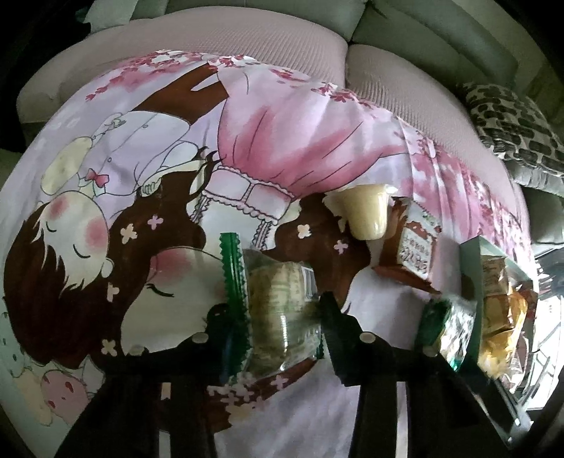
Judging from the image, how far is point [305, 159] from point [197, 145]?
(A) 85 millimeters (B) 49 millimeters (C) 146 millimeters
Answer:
(A)
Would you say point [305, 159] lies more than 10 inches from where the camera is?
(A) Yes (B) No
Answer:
(B)
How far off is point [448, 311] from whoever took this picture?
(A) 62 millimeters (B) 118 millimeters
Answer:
(B)
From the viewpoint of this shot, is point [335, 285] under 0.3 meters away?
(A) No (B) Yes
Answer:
(B)
